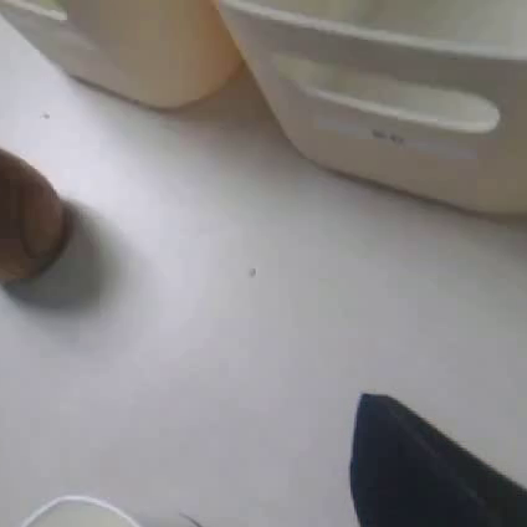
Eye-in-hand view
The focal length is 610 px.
Query: Euclidean distance, fingertips → the brown wooden cup? Tell me briefly.
Result: Roughly 22.1 cm.
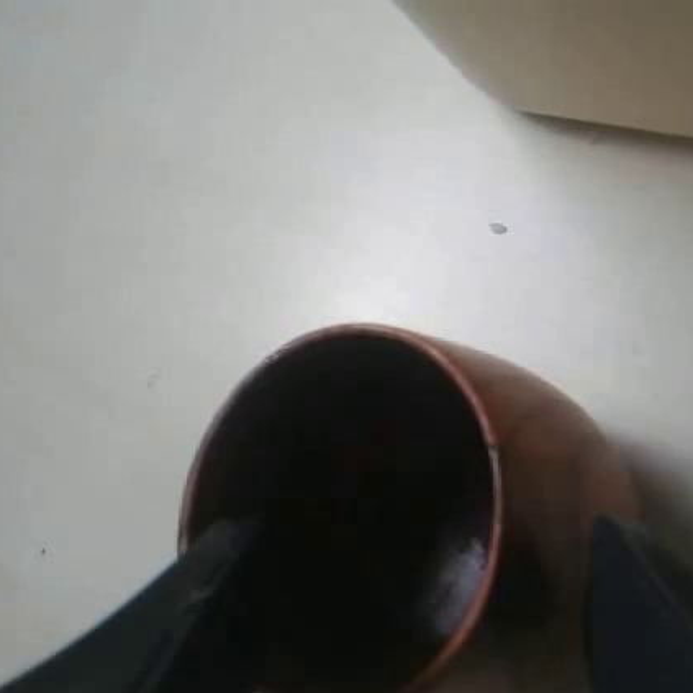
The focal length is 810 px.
Query: Euclidean distance, fingertips → the cup? Tell me briefly.
Result: Roughly 7.2 cm.
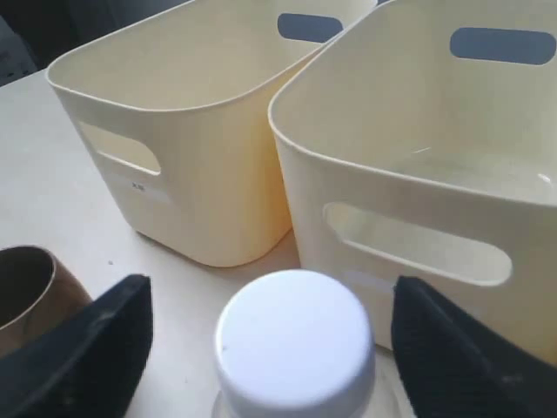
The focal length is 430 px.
Query: Euclidean distance, fingertips → the cup at pixel 43,304? Tell me briefly.
Result: Roughly 16.1 cm.
